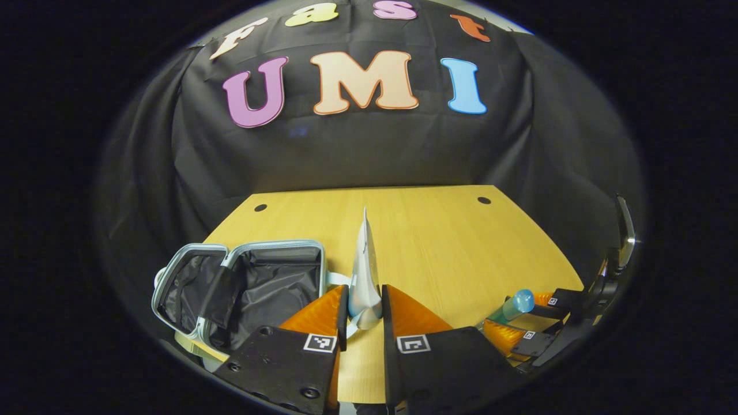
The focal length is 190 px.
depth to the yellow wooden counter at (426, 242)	43.3 centimetres
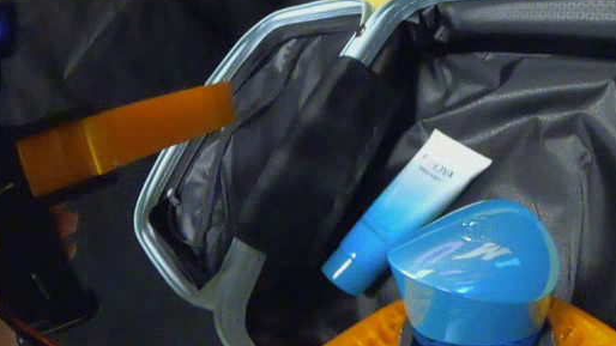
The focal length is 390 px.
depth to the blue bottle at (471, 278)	8.7 centimetres
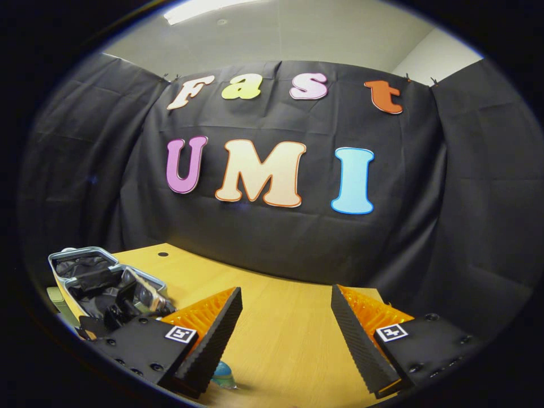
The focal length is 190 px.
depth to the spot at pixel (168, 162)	85.7 centimetres
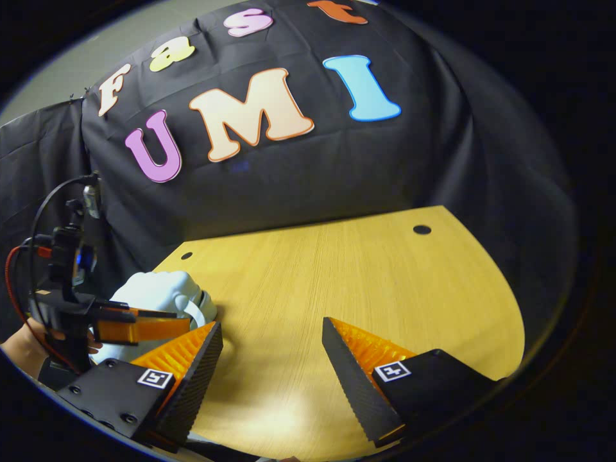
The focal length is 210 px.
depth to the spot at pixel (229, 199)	71.4 centimetres
